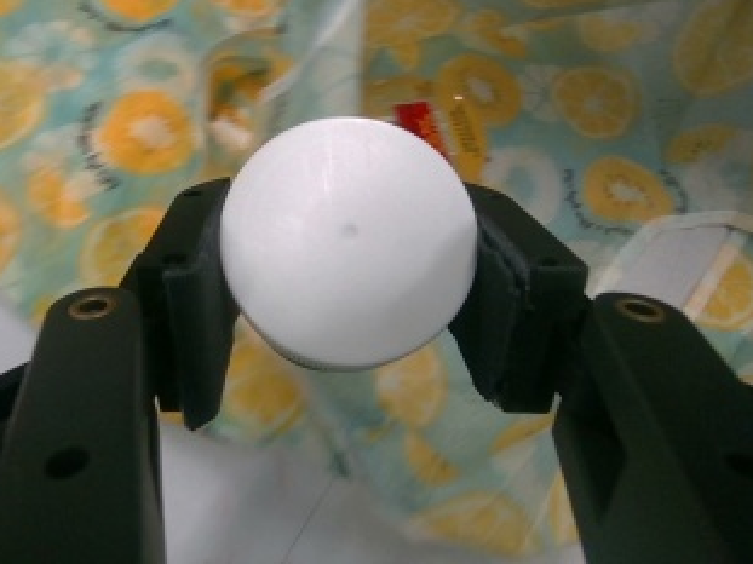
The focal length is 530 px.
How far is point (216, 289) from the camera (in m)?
0.091
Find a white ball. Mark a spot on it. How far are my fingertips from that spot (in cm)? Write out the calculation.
Where the fingertips would meet: pixel (325, 250), depth ≈ 10.8 cm
White ball: pixel (349, 221), depth ≈ 9.2 cm
Forward = object depth − fingertip depth = 9.2 − 10.8 = -1.6 cm
Right of the fingertips ≈ 0.4 cm
Down from the fingertips ≈ -0.4 cm
Distance = √(forward² + right² + down²) = √((-1.6)² + 0.4² + (-0.4)²) = 1.7 cm
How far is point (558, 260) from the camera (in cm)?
8.2
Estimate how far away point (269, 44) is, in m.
0.268
